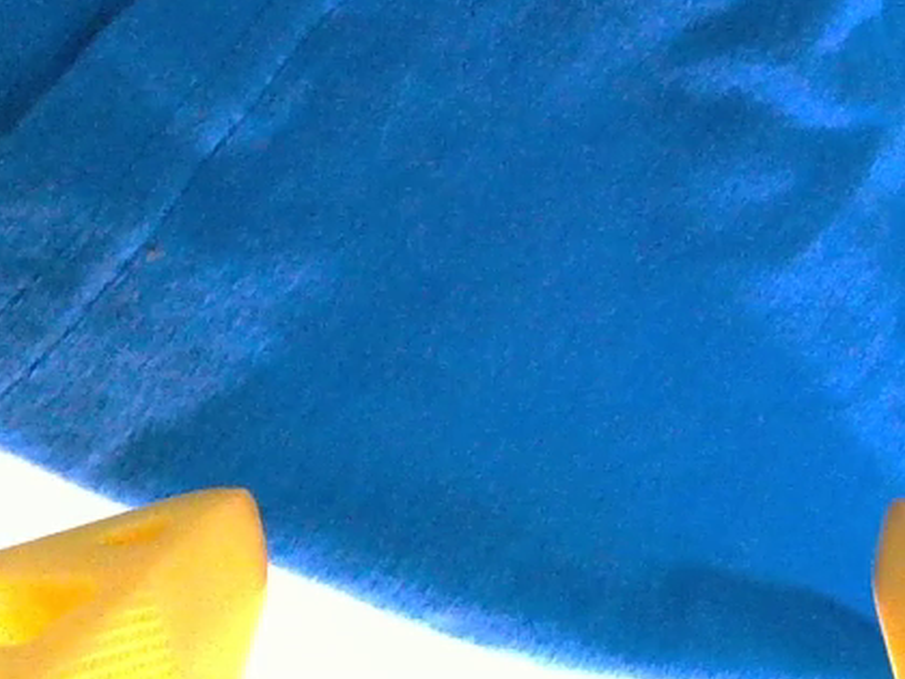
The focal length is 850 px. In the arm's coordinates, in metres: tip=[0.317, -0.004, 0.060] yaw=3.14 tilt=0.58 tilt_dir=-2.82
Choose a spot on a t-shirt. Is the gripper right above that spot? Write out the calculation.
T-shirt: pixel (600, 179)
Spot straight below the gripper: (418, 384)
Error right in the image ≈ 0.032 m
Error up in the image ≈ 0.029 m
Image right, in the arm's axes = (cos(yaw), sin(yaw)) = (cos(3.14), sin(3.14)) = (-1.000, 0.002)
Image up, in the arm's axes = (-sin(yaw), cos(yaw)) = (-0.002, -1.000)
Move = error right * image right + error up * image up = 0.032 * (-1.000, 0.002) + 0.029 * (-0.002, -1.000) = (-0.032, -0.029) m
Goal = tip + move = (0.317, -0.004) + (-0.032, -0.029) = (0.285, -0.033) m
Length of the move = sqrt((-0.032)^2 + (-0.029)^2) = 0.043 m
Lined up (within 0.02 m)? 0.043 >= 0.02, so no
